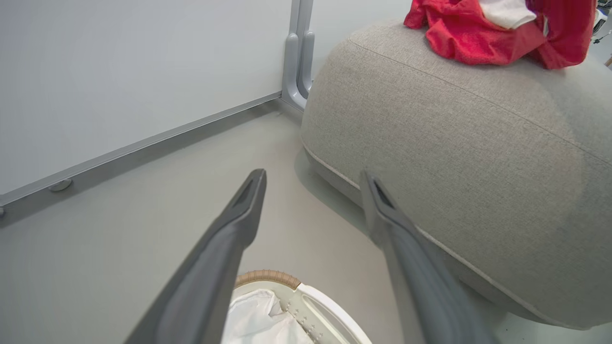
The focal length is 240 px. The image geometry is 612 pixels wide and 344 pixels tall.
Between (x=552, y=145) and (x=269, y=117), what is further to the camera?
(x=269, y=117)

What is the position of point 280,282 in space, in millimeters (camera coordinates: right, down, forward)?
(-30, 136, 264)

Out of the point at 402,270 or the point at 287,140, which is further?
the point at 287,140

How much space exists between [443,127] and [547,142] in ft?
0.358

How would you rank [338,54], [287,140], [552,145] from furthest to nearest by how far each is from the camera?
[287,140]
[338,54]
[552,145]

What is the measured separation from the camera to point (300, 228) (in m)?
0.479

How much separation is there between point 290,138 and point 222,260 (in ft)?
2.027

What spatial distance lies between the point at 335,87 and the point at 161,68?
32.5 cm

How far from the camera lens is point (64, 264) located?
0.353 m

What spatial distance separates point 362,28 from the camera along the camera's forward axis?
39.7 cm

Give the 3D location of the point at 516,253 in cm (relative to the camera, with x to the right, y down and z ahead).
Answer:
(27.8, 12.0, 29.6)

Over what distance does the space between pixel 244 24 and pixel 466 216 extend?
548mm

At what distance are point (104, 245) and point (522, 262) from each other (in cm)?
64.3

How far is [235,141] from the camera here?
2.055 feet

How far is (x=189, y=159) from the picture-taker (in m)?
0.555

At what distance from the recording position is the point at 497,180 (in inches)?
10.95

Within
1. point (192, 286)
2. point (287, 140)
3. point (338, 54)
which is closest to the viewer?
point (192, 286)

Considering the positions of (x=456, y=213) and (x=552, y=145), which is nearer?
(x=552, y=145)

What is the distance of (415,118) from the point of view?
0.313m

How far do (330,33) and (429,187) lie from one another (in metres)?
0.602

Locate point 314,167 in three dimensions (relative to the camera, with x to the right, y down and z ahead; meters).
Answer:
(0.017, 0.008, 0.503)

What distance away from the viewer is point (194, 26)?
0.426 m

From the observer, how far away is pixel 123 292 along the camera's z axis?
1.132 ft
